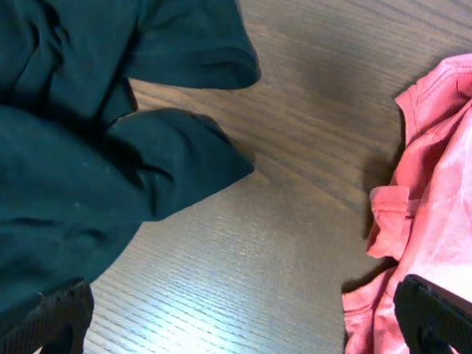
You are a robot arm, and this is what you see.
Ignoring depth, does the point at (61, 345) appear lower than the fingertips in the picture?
Yes.
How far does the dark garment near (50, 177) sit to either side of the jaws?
146mm left.
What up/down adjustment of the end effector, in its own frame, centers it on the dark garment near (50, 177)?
33mm down.
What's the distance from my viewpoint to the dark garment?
242mm.
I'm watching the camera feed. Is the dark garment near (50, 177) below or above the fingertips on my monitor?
Above.
